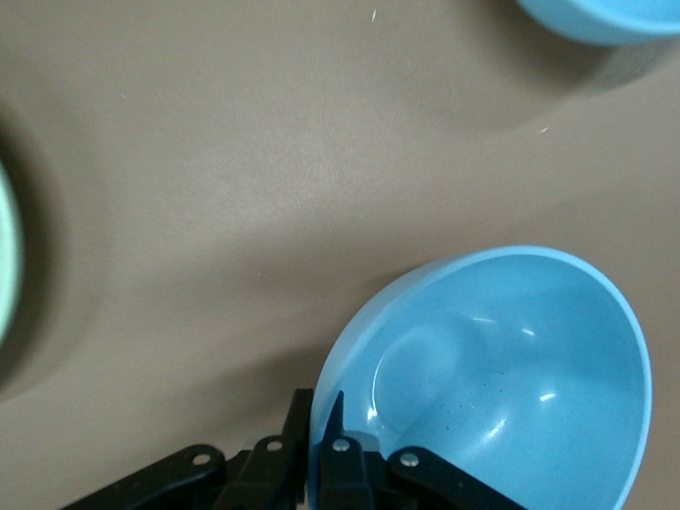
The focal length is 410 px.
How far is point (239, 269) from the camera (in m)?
0.207
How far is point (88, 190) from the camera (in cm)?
19.7
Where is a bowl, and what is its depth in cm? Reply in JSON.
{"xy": [499, 360], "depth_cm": 18.9}
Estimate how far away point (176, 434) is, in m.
0.213
